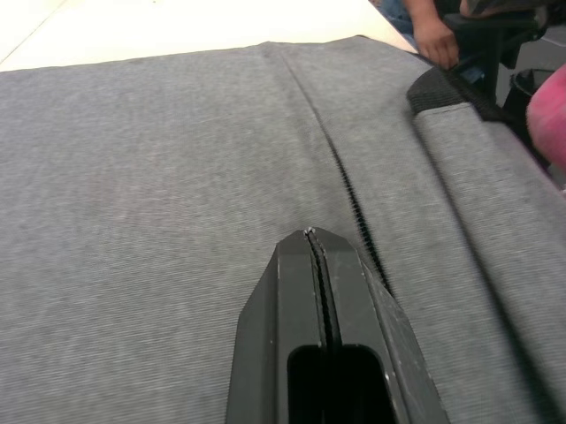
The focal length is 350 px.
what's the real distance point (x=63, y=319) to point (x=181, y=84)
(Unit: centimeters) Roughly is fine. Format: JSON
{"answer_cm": 11}
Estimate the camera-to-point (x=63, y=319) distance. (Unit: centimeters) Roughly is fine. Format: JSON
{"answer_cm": 9}
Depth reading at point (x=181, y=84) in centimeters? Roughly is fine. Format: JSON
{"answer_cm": 15}
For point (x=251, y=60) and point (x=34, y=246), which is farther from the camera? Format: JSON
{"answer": "point (x=251, y=60)"}
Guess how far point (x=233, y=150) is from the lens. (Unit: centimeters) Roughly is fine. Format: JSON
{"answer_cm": 12}
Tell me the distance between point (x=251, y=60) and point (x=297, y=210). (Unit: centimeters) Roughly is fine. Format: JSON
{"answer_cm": 8}
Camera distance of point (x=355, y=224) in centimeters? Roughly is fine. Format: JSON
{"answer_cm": 9}
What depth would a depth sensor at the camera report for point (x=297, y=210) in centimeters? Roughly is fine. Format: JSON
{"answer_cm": 10}
